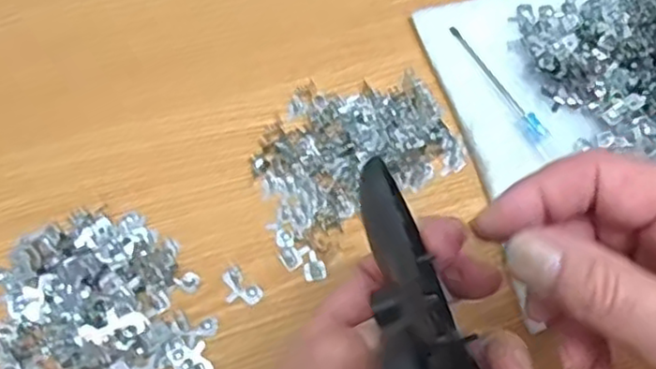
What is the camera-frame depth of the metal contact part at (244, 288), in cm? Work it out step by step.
Edges: (226, 295), (263, 294)
Real span across the line of sight ≈ 1.8 cm
Apparent span = sqrt((263 - 226)^2 + (295 - 294)^2) = 37 px
Focal length ≈ 680 px
Depth = focal length * real span / apparent span = 680 * 1.8 / 37 = 33.1 cm
